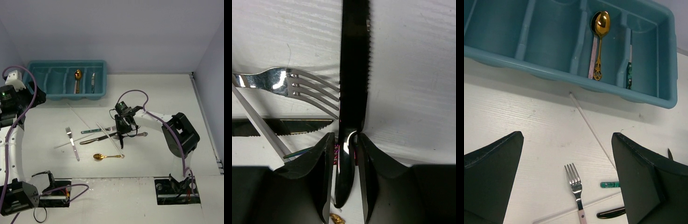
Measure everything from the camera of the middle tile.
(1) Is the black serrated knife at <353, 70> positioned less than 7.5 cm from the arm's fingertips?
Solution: Yes.
